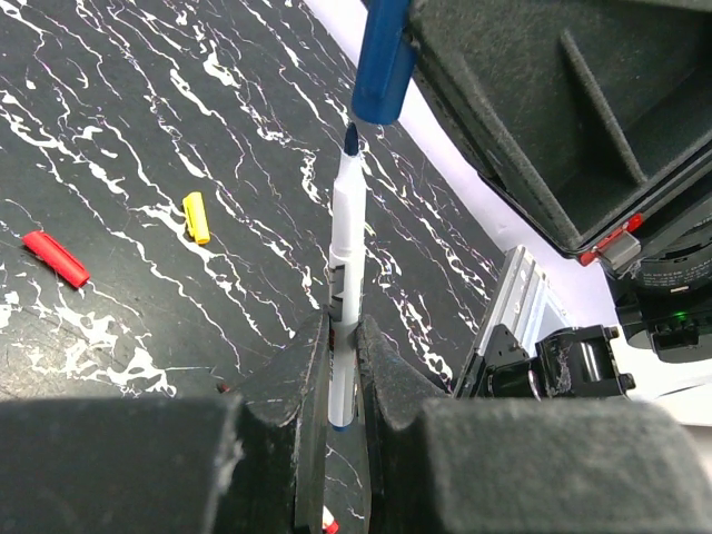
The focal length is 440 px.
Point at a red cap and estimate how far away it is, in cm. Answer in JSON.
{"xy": [38, 241], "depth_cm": 26.3}
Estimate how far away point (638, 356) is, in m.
0.661
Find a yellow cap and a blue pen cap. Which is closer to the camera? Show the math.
Yellow cap: at (196, 221), depth ≈ 34.2 cm
Blue pen cap: at (386, 61), depth ≈ 8.2 cm
Depths: 8.2 < 34.2
Closer to the camera: blue pen cap
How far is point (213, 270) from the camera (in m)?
0.344
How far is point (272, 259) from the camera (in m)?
0.385
